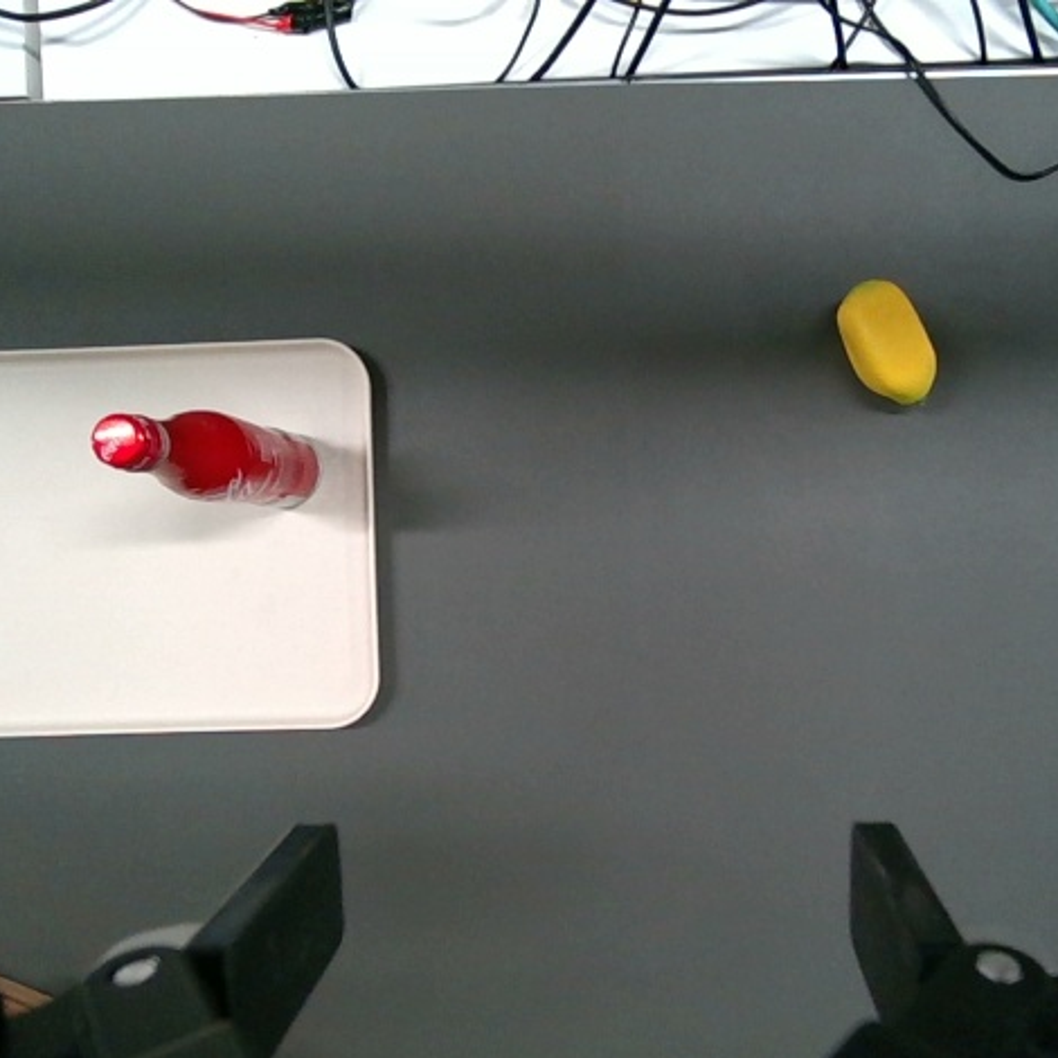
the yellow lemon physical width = 5 centimeters
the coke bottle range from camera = 47 centimeters
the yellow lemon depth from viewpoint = 55 centimeters
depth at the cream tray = 60 centimeters
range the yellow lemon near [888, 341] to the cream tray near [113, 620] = 56 centimeters
